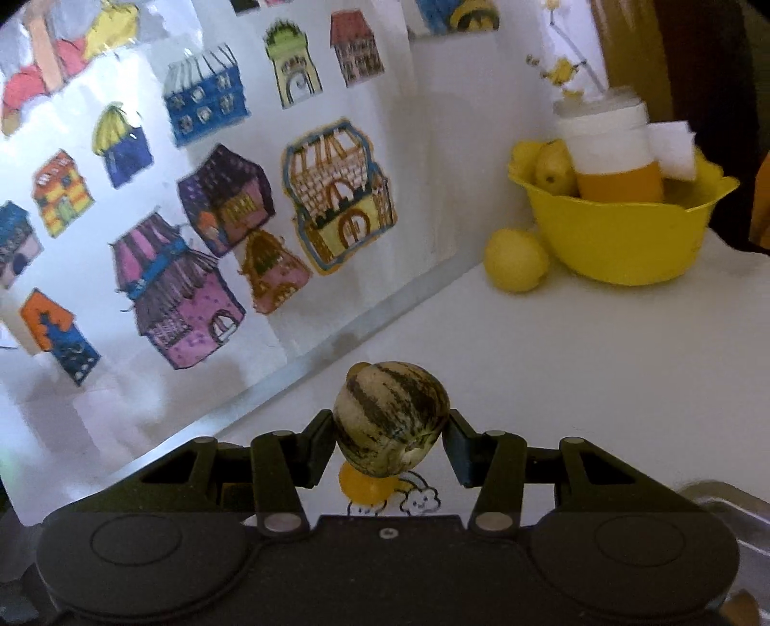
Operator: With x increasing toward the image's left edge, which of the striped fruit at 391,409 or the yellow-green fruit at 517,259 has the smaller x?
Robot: The yellow-green fruit.
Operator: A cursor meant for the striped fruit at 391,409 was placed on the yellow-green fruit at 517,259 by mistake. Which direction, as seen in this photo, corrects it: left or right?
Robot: Left.
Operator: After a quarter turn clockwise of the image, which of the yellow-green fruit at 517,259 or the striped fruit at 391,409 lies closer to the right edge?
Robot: The yellow-green fruit.
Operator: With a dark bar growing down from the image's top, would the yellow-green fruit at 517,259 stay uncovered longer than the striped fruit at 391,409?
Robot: No.
